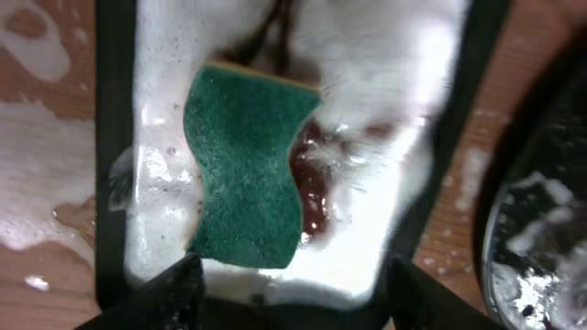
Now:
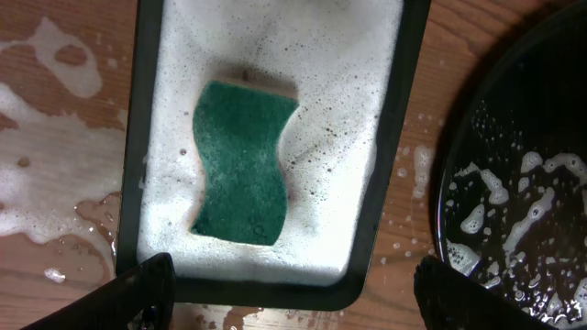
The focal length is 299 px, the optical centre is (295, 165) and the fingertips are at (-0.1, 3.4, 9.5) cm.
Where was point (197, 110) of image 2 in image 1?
[188, 106]
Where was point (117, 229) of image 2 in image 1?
[95, 244]
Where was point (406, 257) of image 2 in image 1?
[439, 274]
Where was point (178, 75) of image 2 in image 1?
[166, 52]
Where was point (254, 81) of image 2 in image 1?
[264, 64]
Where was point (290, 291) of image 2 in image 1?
[305, 312]
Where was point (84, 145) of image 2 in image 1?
[56, 140]
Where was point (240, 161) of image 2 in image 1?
[244, 173]
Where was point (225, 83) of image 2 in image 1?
[223, 71]
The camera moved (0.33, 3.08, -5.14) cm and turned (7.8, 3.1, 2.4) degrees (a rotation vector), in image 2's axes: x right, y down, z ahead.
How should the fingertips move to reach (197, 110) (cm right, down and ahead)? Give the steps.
Same point in image 1: (188, 106)
Lens distortion: small
Corrected for the turn = (188, 106) rotated by (-7.8, -3.1, -2.4) degrees = (170, 151)
Disparity in y = 151 - 110 = 41 px
Pixels from centre = 151 - 165 = -14 px
Depth = (focal length * move down - pixels from centre * move ahead) / disparity = (299 * 3.08 - (-14) * (-5.14)) / 41 = (920.92 - 71.96) / 41 = 848.96 / 41 = 20.7 cm
Right of the camera = (x - centre x) * depth / focal length = (197 - 295) * 20.7 / 299 = -6.8 cm
Down from the camera = (y - centre y) * depth / focal length = (110 - 165) * 20.7 / 299 = -3.8 cm
From the fingertips = (right, down, depth) - fingertips = (-6.8, -3.8, 20.7) - (-0.1, 3.4, 9.5) = (-6.7, -7.2, 11.2) cm
Between the fingers? no
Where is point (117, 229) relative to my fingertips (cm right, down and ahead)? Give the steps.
Same point in image 1: (95, 244)
Lens distortion: small
Corrected for the turn = (95, 244) rotated by (-7.8, -3.1, -2.4) degrees = (64, 303)
Disparity in y = 303 - 229 = 74 px
Pixels from centre = 303 - 165 = 138 px
Depth = (focal length * move down - pixels from centre * move ahead) / disparity = (299 * 3.08 - 138 * (-5.14)) / 74 = (920.92 - (-709.32)) / 74 = 1630.24 / 74 = 22.0 cm
Right of the camera = (x - centre x) * depth / focal length = (117 - 295) * 22.0 / 299 = -13.1 cm
Down from the camera = (y - centre y) * depth / focal length = (229 - 165) * 22.0 / 299 = 4.7 cm
From the fingertips = (right, down, depth) - fingertips = (-13.1, 4.7, 22.0) - (-0.1, 3.4, 9.5) = (-13.0, 1.3, 12.5) cm
Between the fingers? no
